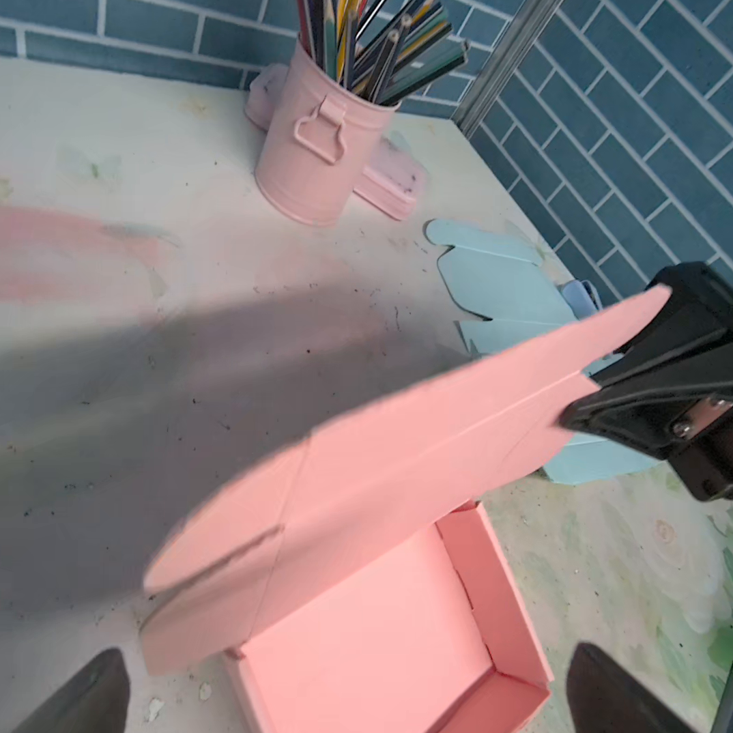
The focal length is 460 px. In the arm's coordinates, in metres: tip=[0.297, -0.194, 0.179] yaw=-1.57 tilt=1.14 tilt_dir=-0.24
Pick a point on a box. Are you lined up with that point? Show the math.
Box: at (336, 641)
Where the gripper would land, going straight down: (174, 716)
Offset right in the image ≈ 0.078 m
Offset up in the image ≈ 0.033 m
Image right, in the arm's axes = (cos(yaw), sin(yaw)) = (cos(-1.57), sin(-1.57)) = (0.001, -1.000)
Image up, in the arm's axes = (-sin(yaw), cos(yaw)) = (1.000, 0.001)
Move = offset right × image right + offset up × image up = 0.078 × (0.001, -1.000) + 0.033 × (1.000, 0.001) = (0.033, -0.078) m
Goal = tip + move = (0.297, -0.194) + (0.033, -0.078) = (0.330, -0.272) m
Length of the move = √(0.033² + (-0.078)²) = 0.085 m
Lined up (within 0.02 m)? 0.085 ≥ 0.02, so no
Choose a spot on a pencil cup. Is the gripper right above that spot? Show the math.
Pencil cup: at (327, 130)
Where the gripper would land, going straight down: (174, 716)
Offset right in the image ≈ 0.028 m
Offset up in the image ≈ 0.370 m
Image right, in the arm's axes = (cos(yaw), sin(yaw)) = (cos(-1.57), sin(-1.57)) = (0.001, -1.000)
Image up, in the arm's axes = (-sin(yaw), cos(yaw)) = (1.000, 0.001)
Move = offset right × image right + offset up × image up = 0.028 × (0.001, -1.000) + 0.370 × (1.000, 0.001) = (0.370, -0.028) m
Goal = tip + move = (0.297, -0.194) + (0.370, -0.028) = (0.667, -0.222) m
Length of the move = √(0.370² + (-0.028)²) = 0.371 m
Lined up (within 0.02 m)? 0.371 ≥ 0.02, so no
